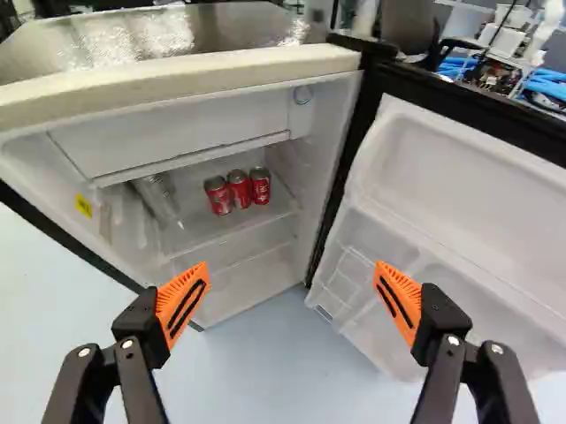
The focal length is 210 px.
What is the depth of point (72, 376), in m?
0.087
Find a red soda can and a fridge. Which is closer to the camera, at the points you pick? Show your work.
Red soda can: at (239, 181), depth ~ 54.5 cm
Fridge: at (405, 168), depth ~ 31.5 cm
Comparison: 31.5 < 54.5
Closer: fridge
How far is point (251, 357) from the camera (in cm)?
72.7
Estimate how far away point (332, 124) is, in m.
0.367
